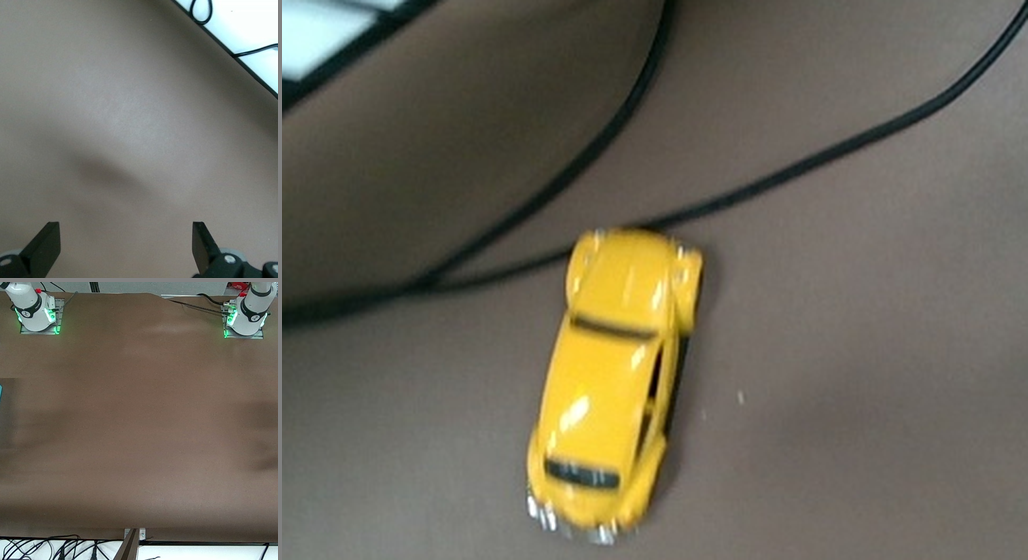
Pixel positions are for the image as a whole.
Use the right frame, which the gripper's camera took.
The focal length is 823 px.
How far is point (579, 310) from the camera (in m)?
0.291
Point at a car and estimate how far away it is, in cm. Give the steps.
Location: (611, 382)
Edges: (580, 529), (645, 230)
Size in the image = √((645 - 580)² + (529 - 230)²) = 306 px
Real size ≈ 11.0 cm
Depth = focal length · real size / size in the image = 823 · 11.0 / 306 = 29.6 cm
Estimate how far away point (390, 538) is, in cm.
31.1
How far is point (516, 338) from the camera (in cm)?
32.0
